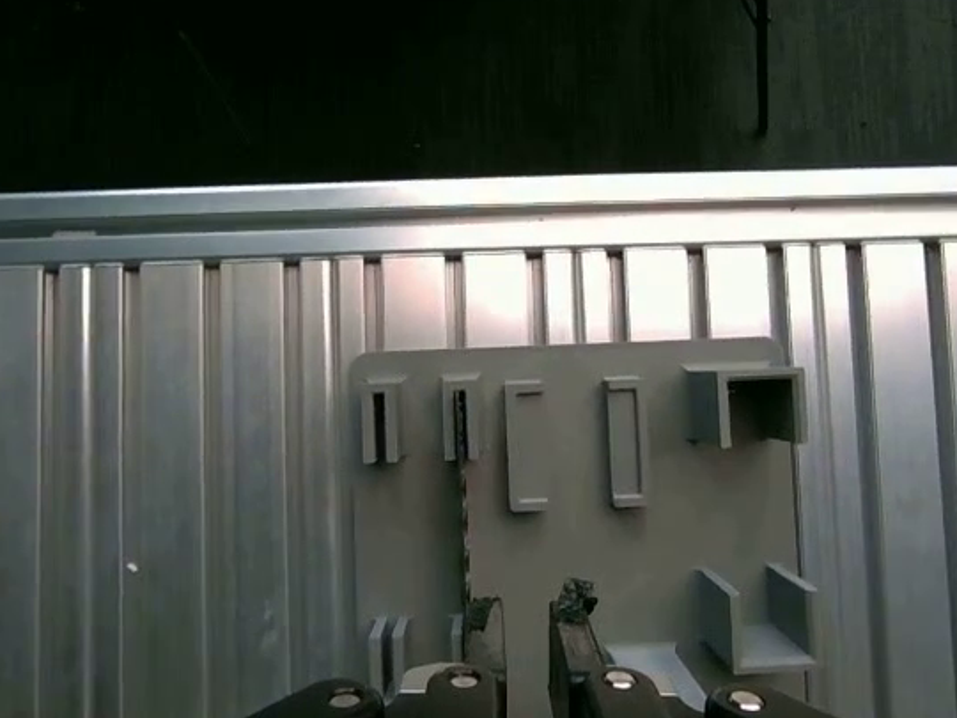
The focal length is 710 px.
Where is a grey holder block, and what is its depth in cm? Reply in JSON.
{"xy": [773, 646], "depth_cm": 30.3}
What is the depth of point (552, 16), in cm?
120.0
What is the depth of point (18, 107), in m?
1.21
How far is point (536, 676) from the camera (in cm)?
32.7
